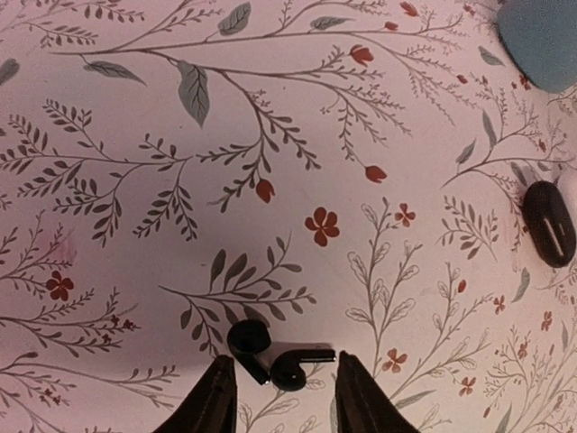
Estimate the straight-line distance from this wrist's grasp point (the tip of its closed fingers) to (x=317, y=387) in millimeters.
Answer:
49

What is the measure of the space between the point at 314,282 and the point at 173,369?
7.5 cm

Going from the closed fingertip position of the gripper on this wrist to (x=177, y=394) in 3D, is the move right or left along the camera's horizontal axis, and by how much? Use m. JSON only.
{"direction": "left", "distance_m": 0.049}

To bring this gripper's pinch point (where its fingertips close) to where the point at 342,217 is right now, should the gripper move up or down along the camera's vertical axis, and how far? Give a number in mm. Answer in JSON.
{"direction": "up", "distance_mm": 49}

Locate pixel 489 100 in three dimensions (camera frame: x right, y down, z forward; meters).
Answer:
(0.148, -0.082, 0.181)

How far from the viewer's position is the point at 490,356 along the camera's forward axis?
0.492 ft

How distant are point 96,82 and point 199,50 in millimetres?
58

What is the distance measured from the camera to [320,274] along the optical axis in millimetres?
138

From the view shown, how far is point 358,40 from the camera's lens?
164 mm

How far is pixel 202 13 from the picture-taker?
14.8 centimetres

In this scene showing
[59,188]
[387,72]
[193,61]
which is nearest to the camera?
[59,188]

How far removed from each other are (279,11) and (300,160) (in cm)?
9.7

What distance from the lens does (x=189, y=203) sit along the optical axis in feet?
0.431

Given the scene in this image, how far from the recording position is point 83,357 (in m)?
0.110

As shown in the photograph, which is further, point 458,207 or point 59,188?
point 458,207

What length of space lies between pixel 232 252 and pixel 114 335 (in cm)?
6.7

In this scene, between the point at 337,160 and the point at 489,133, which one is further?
the point at 489,133

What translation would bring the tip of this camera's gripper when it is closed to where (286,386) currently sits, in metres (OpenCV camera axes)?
(0.000, 0.025, 0.028)

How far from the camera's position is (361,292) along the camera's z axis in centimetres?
14.0

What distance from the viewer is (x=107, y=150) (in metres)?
0.127

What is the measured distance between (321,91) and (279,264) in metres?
0.091

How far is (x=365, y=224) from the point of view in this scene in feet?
0.478

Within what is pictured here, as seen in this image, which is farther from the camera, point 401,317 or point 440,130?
point 440,130

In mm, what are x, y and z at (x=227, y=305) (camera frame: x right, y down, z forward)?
(-25, 40, 128)

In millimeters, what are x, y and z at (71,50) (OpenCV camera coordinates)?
(-122, -92, 130)

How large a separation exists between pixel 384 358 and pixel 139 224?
0.437ft

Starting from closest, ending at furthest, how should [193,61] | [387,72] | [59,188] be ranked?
[59,188] < [193,61] < [387,72]
